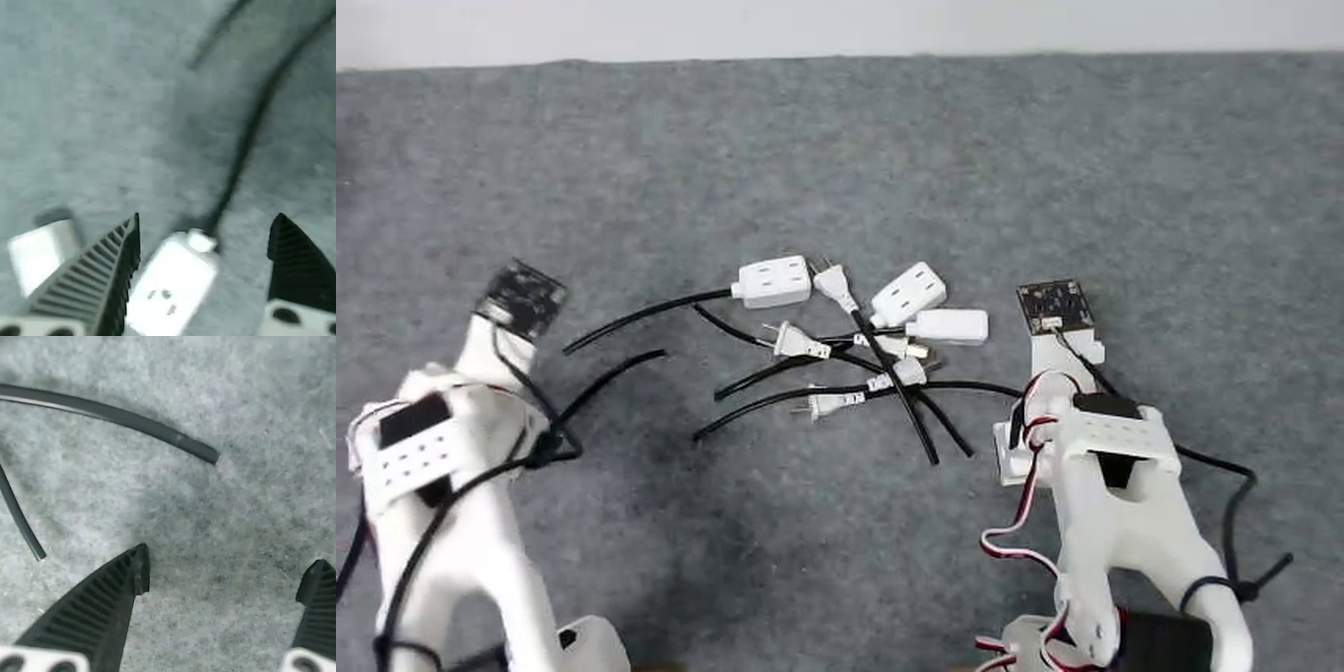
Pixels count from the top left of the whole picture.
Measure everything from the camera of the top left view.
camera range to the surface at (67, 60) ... 183 millimetres
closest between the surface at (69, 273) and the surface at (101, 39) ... The surface at (69, 273)
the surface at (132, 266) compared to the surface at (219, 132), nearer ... The surface at (132, 266)
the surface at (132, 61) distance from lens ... 171 millimetres
